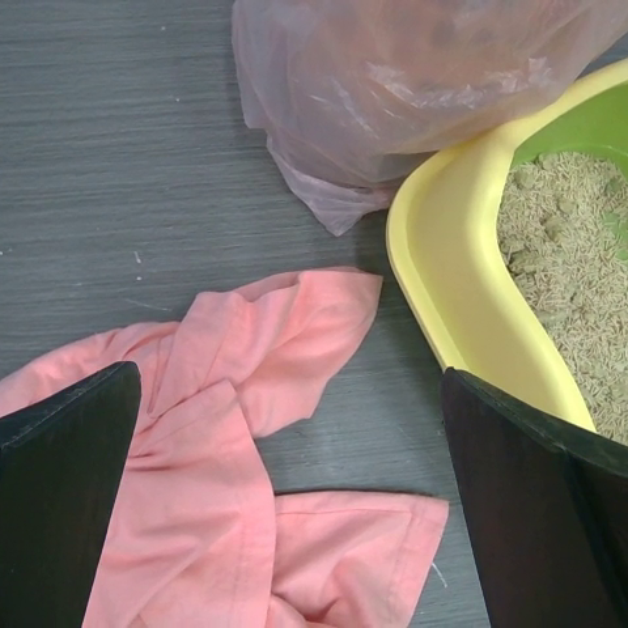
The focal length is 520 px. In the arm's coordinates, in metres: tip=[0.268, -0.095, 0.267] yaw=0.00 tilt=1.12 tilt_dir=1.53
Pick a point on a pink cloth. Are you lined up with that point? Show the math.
Pink cloth: pixel (207, 550)
Where the gripper would land, going straight down: (267, 415)
Gap right in the image ~ -0.038 m
Gap up in the image ~ -0.089 m
Image right, in the arm's axes = (cos(yaw), sin(yaw)) = (cos(0.00), sin(0.00)) = (1.000, 0.000)
Image up, in the arm's axes = (-sin(yaw), cos(yaw)) = (0.000, 1.000)
Move = gap right * image right + gap up * image up = -0.038 * (1.000, 0.000) + (-0.089) * (0.000, 1.000) = (-0.038, -0.089) m
Target = tip + move = (0.268, -0.095) + (-0.038, -0.089) = (0.230, -0.184) m
Length of the move = sqrt((-0.038)**2 + (-0.089)**2) = 0.097 m
Lined up (within 0.02 m)? 0.097 >= 0.02, so no
